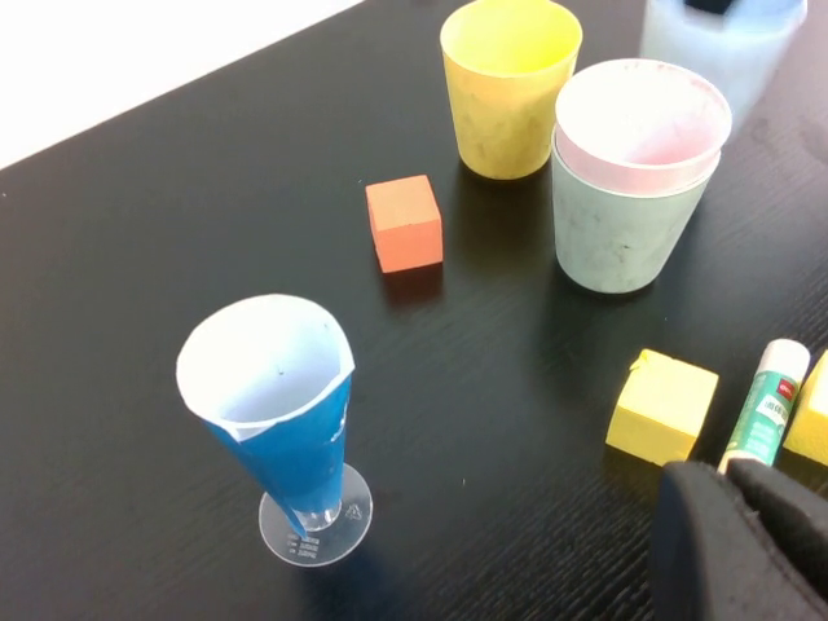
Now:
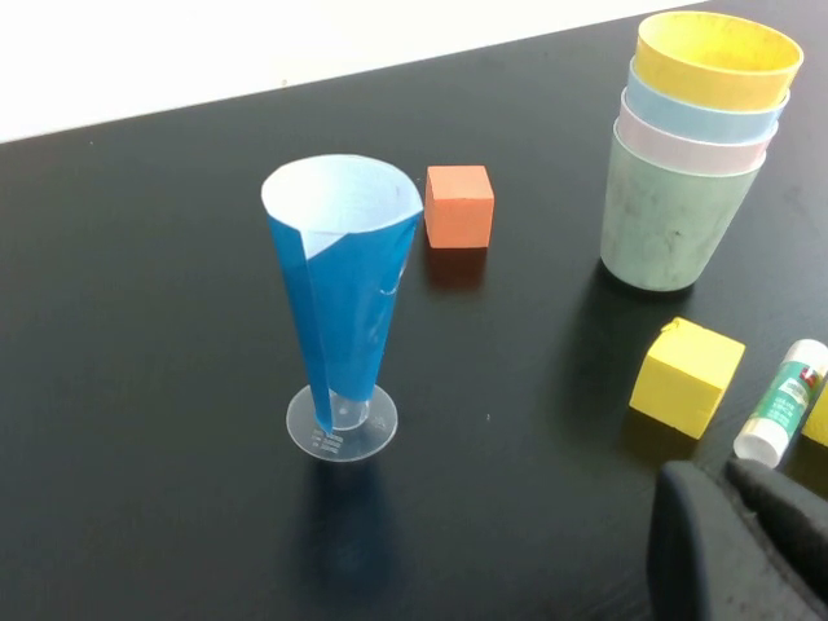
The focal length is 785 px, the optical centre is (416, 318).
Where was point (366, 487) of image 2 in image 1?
[350, 594]
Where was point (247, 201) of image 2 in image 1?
[182, 244]
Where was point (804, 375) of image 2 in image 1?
[781, 388]
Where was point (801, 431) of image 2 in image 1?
[782, 449]
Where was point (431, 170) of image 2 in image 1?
[370, 190]
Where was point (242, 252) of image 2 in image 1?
[186, 316]
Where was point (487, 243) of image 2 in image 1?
[441, 258]
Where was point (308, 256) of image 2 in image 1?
[240, 440]
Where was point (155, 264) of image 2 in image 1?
[97, 348]
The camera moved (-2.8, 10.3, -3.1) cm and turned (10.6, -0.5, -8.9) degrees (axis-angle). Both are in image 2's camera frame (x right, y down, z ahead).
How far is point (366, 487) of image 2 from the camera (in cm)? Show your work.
Same point in image 1: (350, 594)
Lens distortion: small
With the camera's turn undone = (350, 594) rotated by (-10.6, 0.5, 8.9) degrees = (294, 755)
Parallax in y = 755 - 487 = 268 px
Pixels from centre = 755 - 318 = 437 px
Depth = (focal length · move down - pixels from centre · move ahead) / parallax = (785 · 10.3 - 437 · (-3.1)) / 268 = (8085.5 - (-1354.7)) / 268 = 9440.2 / 268 = 35.2 cm
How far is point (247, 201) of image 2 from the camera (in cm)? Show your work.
Same point in image 1: (182, 244)
Lens distortion: small
With the camera's turn undone = (182, 244) rotated by (-10.6, 0.5, 8.9) degrees = (193, 354)
Parallax in y = 354 - 201 = 153 px
Pixels from centre = 354 - 318 = 36 px
Depth = (focal length · move down - pixels from centre · move ahead) / parallax = (785 · 10.3 - 36 · (-3.1)) / 153 = (8085.5 - (-111.6)) / 153 = 8197.1 / 153 = 53.6 cm
